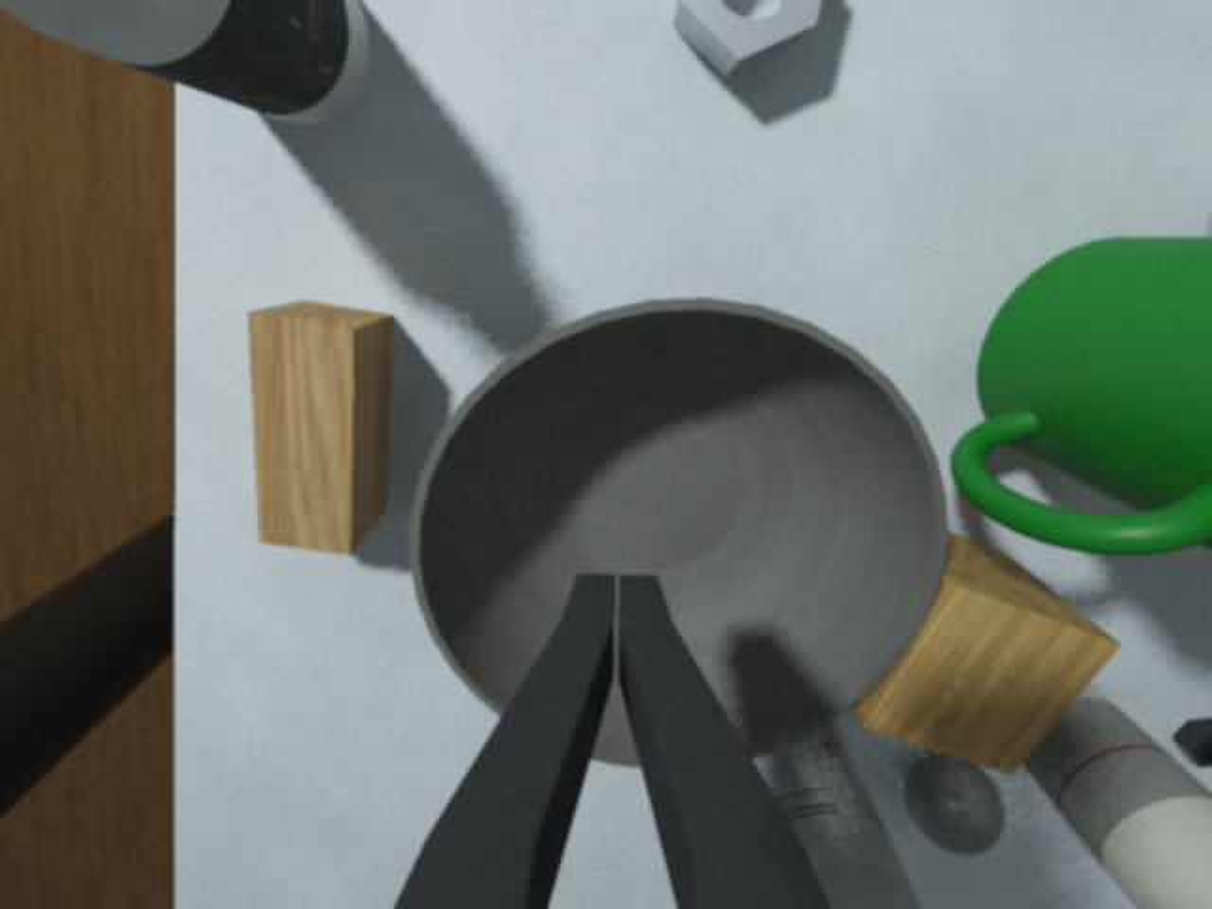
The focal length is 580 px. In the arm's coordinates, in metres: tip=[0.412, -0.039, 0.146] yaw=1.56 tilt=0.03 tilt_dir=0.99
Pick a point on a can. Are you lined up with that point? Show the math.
Can: pixel (837, 822)
Going straight down, the gripper lands at: (612, 451)
Gap right in the image ≈ 0.077 m
Gap up in the image ≈ -0.111 m
Image right, in the arm's axes = (cos(yaw), sin(yaw)) = (cos(1.56), sin(1.56)) = (0.011, 1.000)
Image up, in the arm's axes = (-sin(yaw), cos(yaw)) = (-1.000, 0.011)
Move = gap right × image right + gap up × image up = 0.077 × (0.011, 1.000) + (-0.111) × (-1.000, 0.011) = (0.112, 0.076) m
New position = tip + move = (0.412, -0.039) + (0.112, 0.076) = (0.524, 0.037) m
Distance to move = √(0.112² + 0.076²) = 0.135 m
Lined up (within 0.02 m)? 0.135 ≥ 0.02, so no
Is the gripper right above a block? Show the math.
Block: pixel (320, 423)
Going straight down, the gripper lands at: (612, 451)
Gap right in the image ≈ -0.093 m
Gap up in the image ≈ 0.021 m
Image right, in the arm's axes = (cos(yaw), sin(yaw)) = (cos(1.56), sin(1.56)) = (0.011, 1.000)
Image up, in the arm's axes = (-sin(yaw), cos(yaw)) = (-1.000, 0.011)
Move = gap right × image right + gap up × image up = -0.093 × (0.011, 1.000) + 0.021 × (-1.000, 0.011) = (-0.022, -0.093) m
New position = tip + move = (0.412, -0.039) + (-0.022, -0.093) = (0.390, -0.132) m
Distance to move = √((-0.022)² + (-0.093)²) = 0.096 m
Lined up (within 0.02 m)? 0.096 ≥ 0.02, so no
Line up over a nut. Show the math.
Nut: pixel (1195, 741)
Going straight down, the gripper lands at: (612, 451)
Gap right in the image ≈ 0.271 m
Gap up in the image ≈ -0.141 m
Image right, in the arm's axes = (cos(yaw), sin(yaw)) = (cos(1.56), sin(1.56)) = (0.011, 1.000)
Image up, in the arm's axes = (-sin(yaw), cos(yaw)) = (-1.000, 0.011)
Move = gap right × image right + gap up × image up = 0.271 × (0.011, 1.000) + (-0.141) × (-1.000, 0.011) = (0.144, 0.269) m
New position = tip + move = (0.412, -0.039) + (0.144, 0.269) = (0.556, 0.230) m
Distance to move = √(0.144² + 0.269²) = 0.305 m
Lined up to begin with (within 0.02 m)? 0.305 ≥ 0.02, so no
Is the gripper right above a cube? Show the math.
Cube: pixel (987, 663)
Going straight down, the gripper lands at: (612, 451)
Gap right in the image ≈ 0.122 m
Gap up in the image ≈ -0.053 m
Image right, in the arm's axes = (cos(yaw), sin(yaw)) = (cos(1.56), sin(1.56)) = (0.011, 1.000)
Image up, in the arm's axes = (-sin(yaw), cos(yaw)) = (-1.000, 0.011)
Move = gap right × image right + gap up × image up = 0.122 × (0.011, 1.000) + (-0.053) × (-1.000, 0.011) = (0.054, 0.121) m
New position = tip + move = (0.412, -0.039) + (0.054, 0.121) = (0.466, 0.082) m
Distance to move = √(0.054² + 0.121²) = 0.133 m
Lined up (within 0.02 m)? 0.133 ≥ 0.02, so no
